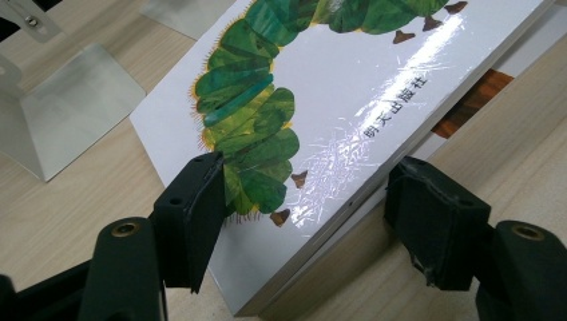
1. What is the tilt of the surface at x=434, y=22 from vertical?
Approx. 79°.
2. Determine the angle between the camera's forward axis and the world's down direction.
Approx. 37°.
